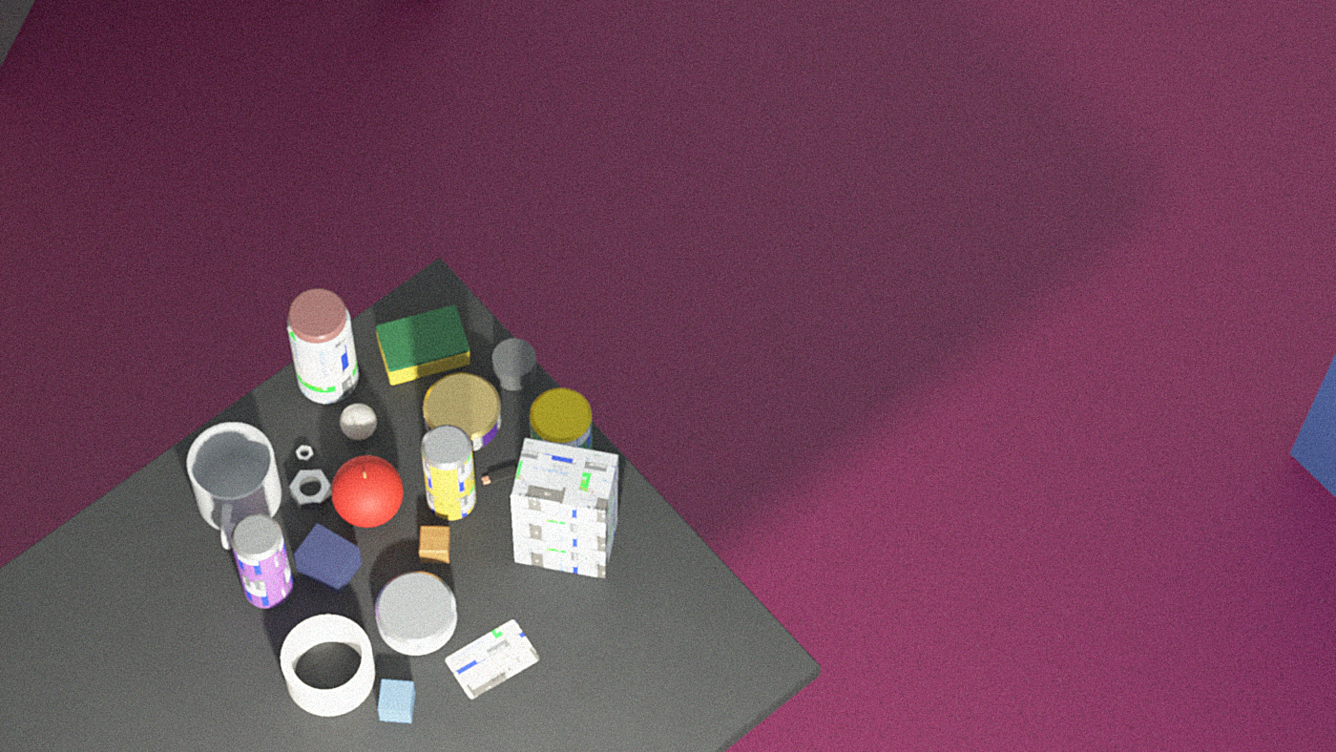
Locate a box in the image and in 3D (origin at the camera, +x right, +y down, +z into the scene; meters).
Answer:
[565, 508], at (-0.106, 0.137, 3.136)

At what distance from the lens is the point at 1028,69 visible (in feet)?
15.24

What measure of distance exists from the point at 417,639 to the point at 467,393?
0.971ft

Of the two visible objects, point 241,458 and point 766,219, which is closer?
point 241,458

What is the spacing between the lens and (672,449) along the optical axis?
4.33m

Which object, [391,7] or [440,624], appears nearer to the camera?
[440,624]

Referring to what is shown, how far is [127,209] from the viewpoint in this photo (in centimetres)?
450.0

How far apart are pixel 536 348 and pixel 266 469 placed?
111.8cm

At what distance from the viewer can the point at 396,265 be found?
14.646ft

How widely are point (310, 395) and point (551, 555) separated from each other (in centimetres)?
33.6

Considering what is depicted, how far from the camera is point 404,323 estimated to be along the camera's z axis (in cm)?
337.5

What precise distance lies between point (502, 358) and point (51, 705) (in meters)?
0.62

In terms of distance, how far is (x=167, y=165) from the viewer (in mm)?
4536

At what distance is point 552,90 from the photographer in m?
4.61

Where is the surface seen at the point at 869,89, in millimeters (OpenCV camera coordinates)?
(308, -437, 4623)

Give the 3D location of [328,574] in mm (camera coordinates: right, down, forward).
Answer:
(-361, 212, 3225)

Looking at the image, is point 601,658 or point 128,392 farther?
point 128,392

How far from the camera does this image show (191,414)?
171.04 inches

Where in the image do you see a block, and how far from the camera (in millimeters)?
[396, 700], 3171 millimeters
